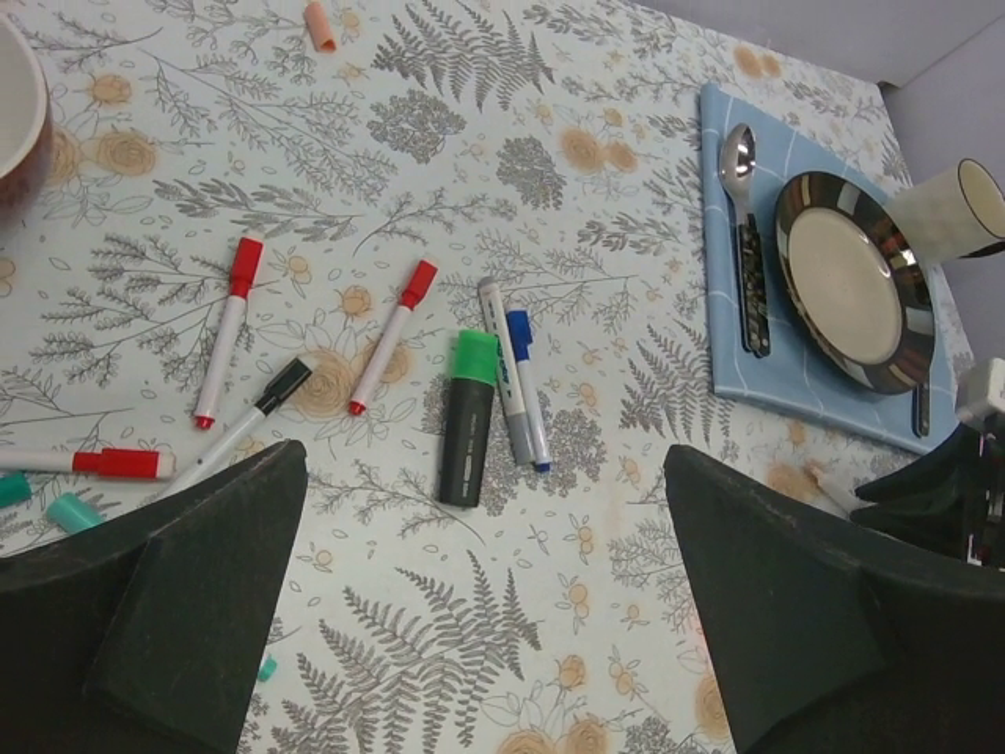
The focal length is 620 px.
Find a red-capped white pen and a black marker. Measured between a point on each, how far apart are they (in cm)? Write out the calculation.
Red-capped white pen: at (248, 250), depth ≈ 32.8 cm
Black marker: at (473, 380), depth ≈ 36.3 cm
Offset across the image ≈ 13.8 cm
Depth offset = 36.3 − 32.8 = 3.5 cm
Distance = √(offset across the image² + depth offset²) = √(13.8² + 3.5²) = 14.2 cm
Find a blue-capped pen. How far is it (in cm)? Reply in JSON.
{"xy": [518, 321], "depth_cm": 39.5}
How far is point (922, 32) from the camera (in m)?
0.703
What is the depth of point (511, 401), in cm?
38.3
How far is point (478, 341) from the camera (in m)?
0.373
